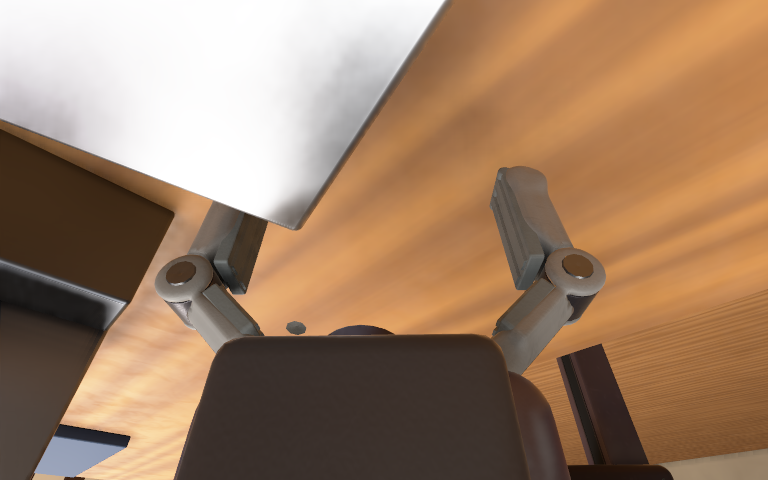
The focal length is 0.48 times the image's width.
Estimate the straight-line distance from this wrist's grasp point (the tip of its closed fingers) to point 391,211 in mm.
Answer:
58

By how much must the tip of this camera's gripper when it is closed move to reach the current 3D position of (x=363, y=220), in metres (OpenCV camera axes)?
(-0.008, 0.007, 0.062)

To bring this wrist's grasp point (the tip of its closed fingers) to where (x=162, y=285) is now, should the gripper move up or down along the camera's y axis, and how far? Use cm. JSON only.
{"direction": "down", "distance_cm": 2.7}

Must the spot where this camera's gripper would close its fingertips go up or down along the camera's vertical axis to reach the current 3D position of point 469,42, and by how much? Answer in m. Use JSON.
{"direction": "up", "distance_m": 0.046}

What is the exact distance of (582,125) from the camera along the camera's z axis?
0.14 metres

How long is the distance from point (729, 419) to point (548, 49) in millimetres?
4027

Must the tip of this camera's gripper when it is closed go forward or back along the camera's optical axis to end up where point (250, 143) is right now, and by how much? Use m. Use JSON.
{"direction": "back", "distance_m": 0.053}

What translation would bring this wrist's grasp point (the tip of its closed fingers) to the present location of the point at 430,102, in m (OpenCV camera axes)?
(0.018, -0.033, 0.016)

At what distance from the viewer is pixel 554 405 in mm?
2650

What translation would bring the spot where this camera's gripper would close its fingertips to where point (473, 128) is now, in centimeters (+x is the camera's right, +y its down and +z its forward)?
(3.5, -2.6, 2.4)

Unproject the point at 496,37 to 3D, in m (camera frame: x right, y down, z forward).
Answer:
(0.035, -0.063, 0.119)

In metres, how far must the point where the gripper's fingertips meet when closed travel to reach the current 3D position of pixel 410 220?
0.06

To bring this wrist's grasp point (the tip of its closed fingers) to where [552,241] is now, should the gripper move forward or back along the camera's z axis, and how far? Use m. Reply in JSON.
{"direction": "back", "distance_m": 0.027}

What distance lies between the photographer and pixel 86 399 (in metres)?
0.38

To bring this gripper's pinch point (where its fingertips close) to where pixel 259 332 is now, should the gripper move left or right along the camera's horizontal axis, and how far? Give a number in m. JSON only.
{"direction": "left", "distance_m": 0.027}

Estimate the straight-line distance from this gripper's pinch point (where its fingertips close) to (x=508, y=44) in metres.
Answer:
0.06

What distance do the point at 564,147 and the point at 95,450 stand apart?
24.47 inches

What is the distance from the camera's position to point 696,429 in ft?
10.14

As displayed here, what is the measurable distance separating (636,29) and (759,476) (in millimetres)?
5303

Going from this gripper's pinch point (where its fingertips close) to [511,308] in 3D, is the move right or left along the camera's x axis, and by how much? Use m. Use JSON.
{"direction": "right", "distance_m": 0.029}
